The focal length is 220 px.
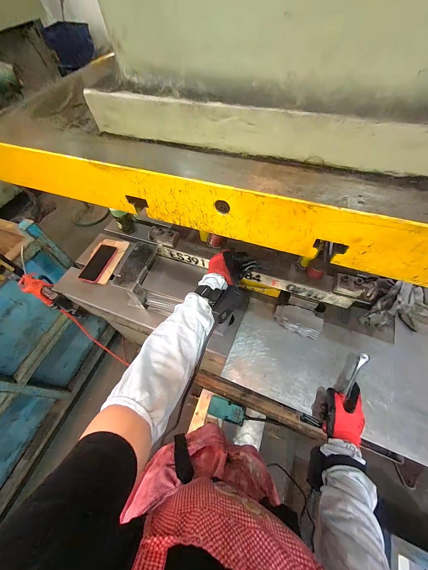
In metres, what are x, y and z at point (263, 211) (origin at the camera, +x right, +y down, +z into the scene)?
(0.064, -0.094, 0.279)

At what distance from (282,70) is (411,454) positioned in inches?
29.60

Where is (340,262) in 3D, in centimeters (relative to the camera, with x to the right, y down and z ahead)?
(17.3, -3.1, 29.8)

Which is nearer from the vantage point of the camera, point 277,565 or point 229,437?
point 277,565

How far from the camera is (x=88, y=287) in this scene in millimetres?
771

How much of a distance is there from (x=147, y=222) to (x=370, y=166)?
829 mm

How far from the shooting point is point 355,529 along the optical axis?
1.043 ft

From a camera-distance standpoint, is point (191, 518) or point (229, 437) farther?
point (229, 437)

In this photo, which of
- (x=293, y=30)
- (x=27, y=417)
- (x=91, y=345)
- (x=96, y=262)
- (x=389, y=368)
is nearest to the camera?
(x=293, y=30)

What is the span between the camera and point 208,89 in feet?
0.876

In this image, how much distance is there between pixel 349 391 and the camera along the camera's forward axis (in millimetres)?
514

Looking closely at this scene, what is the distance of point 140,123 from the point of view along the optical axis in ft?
1.055

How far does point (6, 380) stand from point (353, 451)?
1357mm

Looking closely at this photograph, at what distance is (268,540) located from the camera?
211 millimetres

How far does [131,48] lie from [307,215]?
1.000 feet

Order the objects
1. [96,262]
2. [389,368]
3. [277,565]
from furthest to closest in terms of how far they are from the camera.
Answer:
[96,262]
[389,368]
[277,565]

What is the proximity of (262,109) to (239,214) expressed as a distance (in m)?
0.119

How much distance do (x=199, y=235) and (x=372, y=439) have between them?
68.2 cm

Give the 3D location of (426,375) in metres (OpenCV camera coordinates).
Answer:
(0.556, 0.236, 0.569)

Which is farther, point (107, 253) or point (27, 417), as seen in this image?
point (27, 417)

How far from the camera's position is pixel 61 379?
134.1 cm

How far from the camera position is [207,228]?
0.345 m

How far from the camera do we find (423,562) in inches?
25.09
